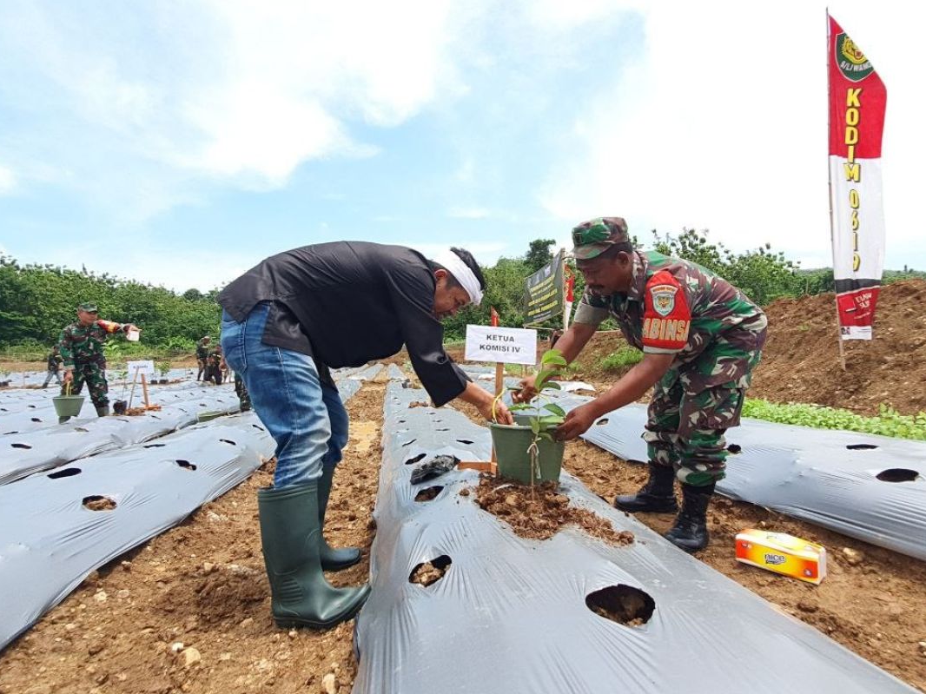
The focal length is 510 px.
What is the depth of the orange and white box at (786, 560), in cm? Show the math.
Edges: (734, 540), (826, 566)
True size: about 38.3 cm
Size in the image = sqrt((826 - 734)^2 + (566 - 540)^2) = 96 px
Distance from the camera = focal length * true size / size in the image = 510 * 38.3 / 96 = 203.5 cm
